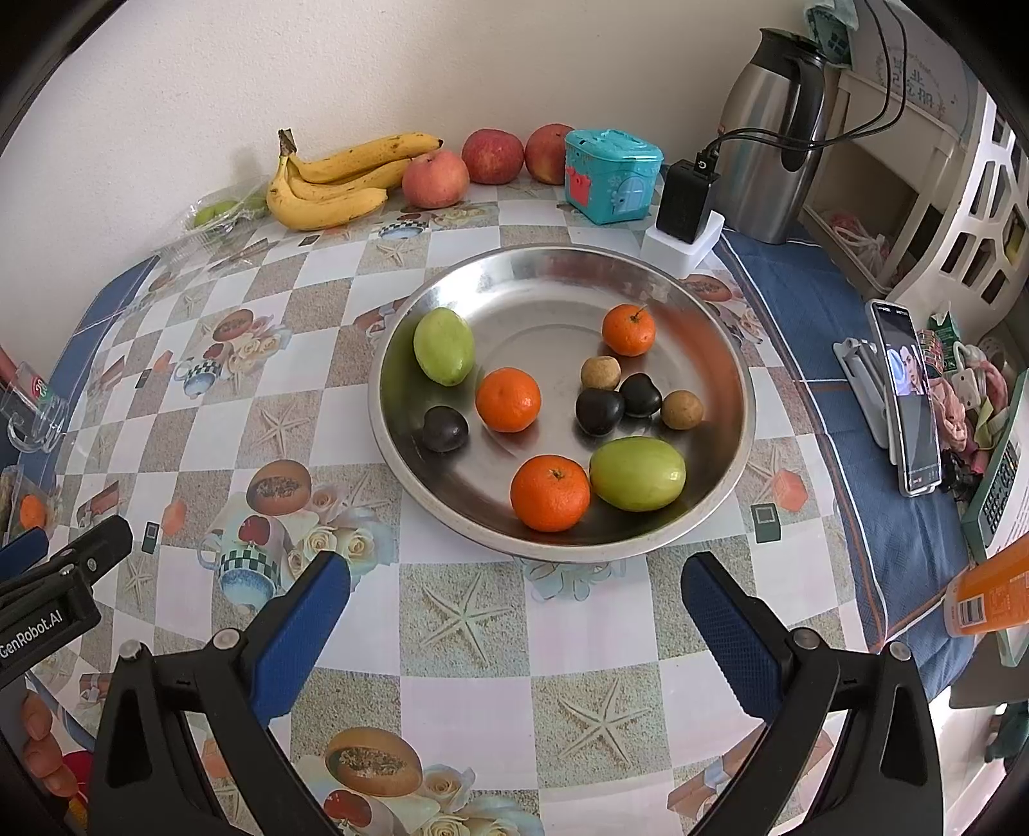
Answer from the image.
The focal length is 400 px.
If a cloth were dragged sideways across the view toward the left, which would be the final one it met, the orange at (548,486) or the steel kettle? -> The orange.
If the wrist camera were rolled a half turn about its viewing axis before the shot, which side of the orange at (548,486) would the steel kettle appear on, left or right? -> Left.
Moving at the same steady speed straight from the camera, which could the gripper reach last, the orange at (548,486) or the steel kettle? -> The steel kettle.
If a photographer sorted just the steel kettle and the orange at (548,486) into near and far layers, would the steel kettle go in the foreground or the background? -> The background.
